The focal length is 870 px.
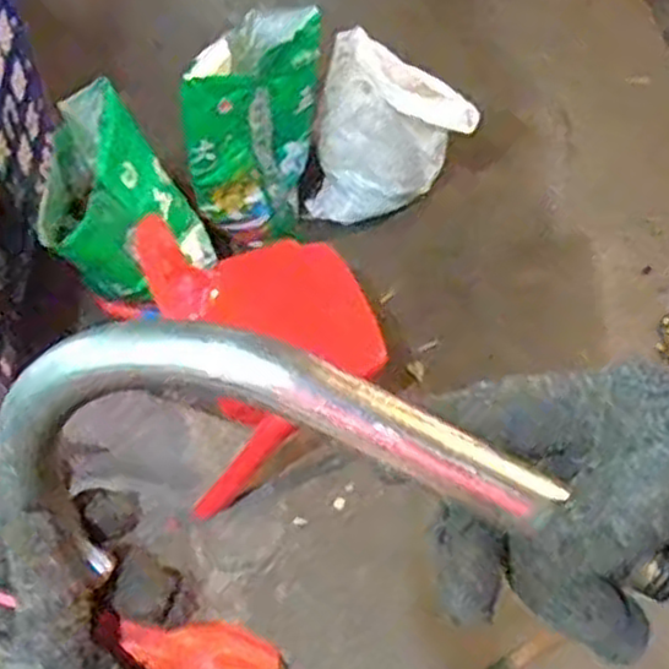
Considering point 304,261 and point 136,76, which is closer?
point 304,261

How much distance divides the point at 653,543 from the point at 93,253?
1170 millimetres

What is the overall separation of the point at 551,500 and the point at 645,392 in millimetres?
48

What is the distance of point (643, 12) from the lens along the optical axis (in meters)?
1.93

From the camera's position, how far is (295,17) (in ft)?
4.89

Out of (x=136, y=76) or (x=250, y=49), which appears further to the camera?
(x=136, y=76)

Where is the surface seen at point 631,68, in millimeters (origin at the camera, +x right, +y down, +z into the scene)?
(692, -621, 1970)

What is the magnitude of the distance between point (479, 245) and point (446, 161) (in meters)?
0.19

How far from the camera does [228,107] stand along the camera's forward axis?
148.0 centimetres

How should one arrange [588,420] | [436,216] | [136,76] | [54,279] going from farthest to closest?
[136,76]
[436,216]
[54,279]
[588,420]

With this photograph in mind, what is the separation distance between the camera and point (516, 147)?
1.80 metres

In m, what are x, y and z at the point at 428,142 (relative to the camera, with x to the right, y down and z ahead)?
(0.184, -0.377, 1.684)

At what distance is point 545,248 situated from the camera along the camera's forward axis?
5.895 ft

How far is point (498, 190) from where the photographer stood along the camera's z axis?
1786mm

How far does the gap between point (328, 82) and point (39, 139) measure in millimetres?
541

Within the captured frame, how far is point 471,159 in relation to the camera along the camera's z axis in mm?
1774

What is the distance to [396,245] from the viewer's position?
68.91 inches

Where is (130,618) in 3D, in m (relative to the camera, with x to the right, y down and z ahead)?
(-0.084, 0.117, 0.370)

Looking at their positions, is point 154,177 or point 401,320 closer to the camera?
point 154,177

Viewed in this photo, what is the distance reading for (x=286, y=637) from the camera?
1.34 meters

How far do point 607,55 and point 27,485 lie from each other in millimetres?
1970

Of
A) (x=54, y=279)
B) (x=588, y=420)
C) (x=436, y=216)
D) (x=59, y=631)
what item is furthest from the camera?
(x=436, y=216)

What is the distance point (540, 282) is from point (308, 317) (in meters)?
0.62
